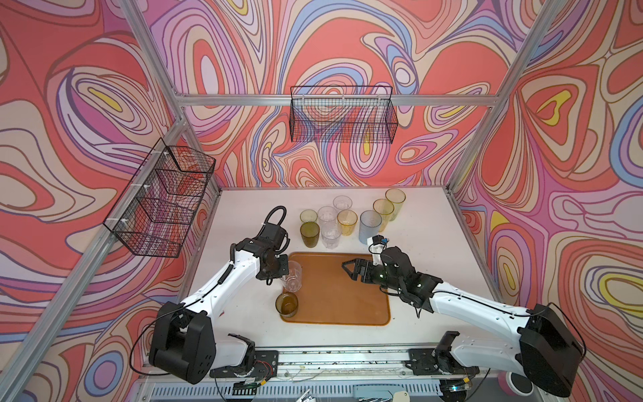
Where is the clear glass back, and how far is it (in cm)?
(341, 202), 112.5 cm
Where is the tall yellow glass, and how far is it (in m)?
(384, 207), 1.043 m
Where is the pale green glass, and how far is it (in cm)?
(306, 215), 103.8 cm
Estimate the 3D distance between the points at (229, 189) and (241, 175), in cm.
11.9
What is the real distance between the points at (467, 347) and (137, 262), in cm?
94.5
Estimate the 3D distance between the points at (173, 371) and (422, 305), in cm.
52.6
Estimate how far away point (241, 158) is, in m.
1.135
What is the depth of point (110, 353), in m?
0.643
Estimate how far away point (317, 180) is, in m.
1.244
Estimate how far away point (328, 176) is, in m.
1.226
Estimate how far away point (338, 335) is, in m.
0.810
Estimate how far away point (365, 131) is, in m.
1.043
